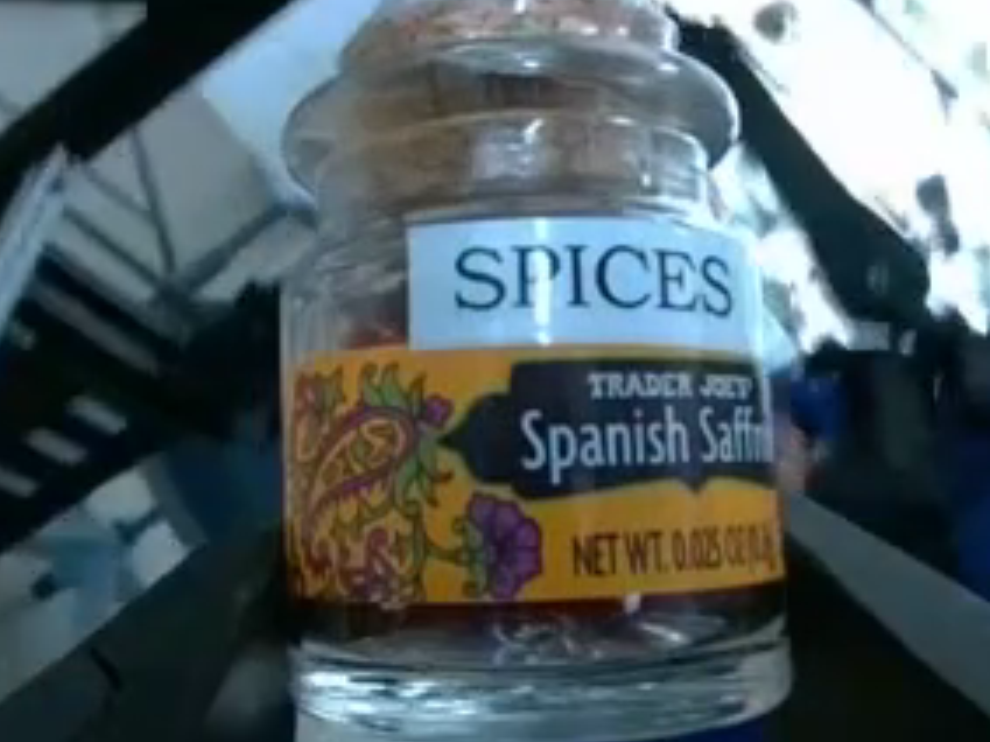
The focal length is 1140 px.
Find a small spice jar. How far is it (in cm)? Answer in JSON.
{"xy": [526, 404], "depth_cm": 7.3}
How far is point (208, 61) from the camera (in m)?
0.605
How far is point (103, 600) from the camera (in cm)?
187.5
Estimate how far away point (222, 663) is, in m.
0.074
